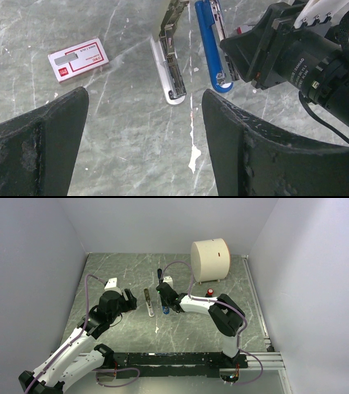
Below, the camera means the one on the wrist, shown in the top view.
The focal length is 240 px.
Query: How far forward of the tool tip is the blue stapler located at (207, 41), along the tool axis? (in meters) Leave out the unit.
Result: 0.189
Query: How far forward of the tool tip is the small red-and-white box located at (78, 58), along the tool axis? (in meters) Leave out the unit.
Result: 0.119
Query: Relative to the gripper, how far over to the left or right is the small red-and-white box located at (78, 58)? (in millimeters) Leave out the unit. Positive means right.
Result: -93
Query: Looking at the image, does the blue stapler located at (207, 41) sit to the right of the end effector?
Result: Yes.
